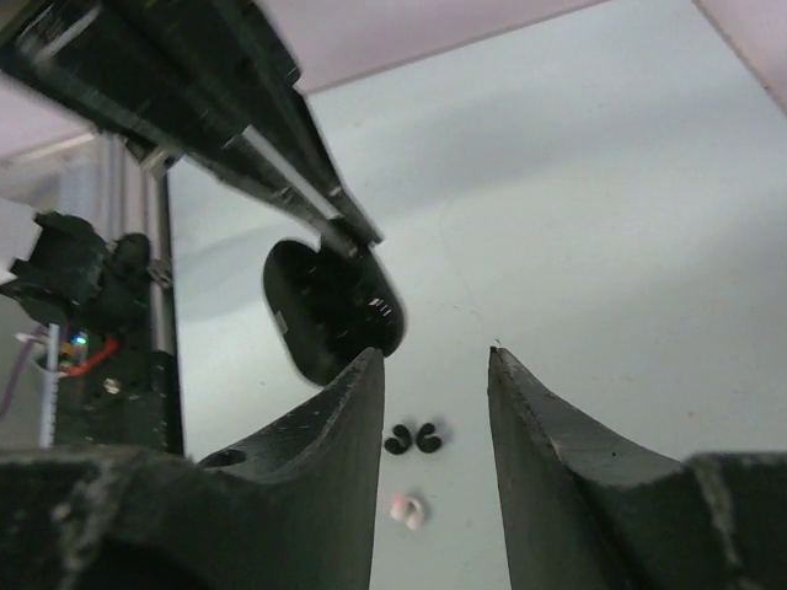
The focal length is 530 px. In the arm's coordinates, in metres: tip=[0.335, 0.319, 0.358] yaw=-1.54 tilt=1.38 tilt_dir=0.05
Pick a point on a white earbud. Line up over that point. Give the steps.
White earbud: at (406, 509)
Where the gripper would land: (486, 505)
Error right in the picture ≈ -0.069 m
Error up in the picture ≈ -0.002 m
Picture right, in the arm's axes = (cos(yaw), sin(yaw)) = (cos(-1.54), sin(-1.54)) = (0.031, -1.000)
Picture up, in the arm's axes = (-sin(yaw), cos(yaw)) = (1.000, 0.031)
Move = error right · picture right + error up · picture up = -0.069 · (0.031, -1.000) + (-0.002) · (1.000, 0.031) = (-0.004, 0.069) m
Target = tip + move = (0.335, 0.319) + (-0.004, 0.069) = (0.331, 0.388) m
Distance to move = √((-0.004)² + 0.069²) = 0.069 m
Lined up before moving (within 0.02 m)? 0.069 ≥ 0.02, so no
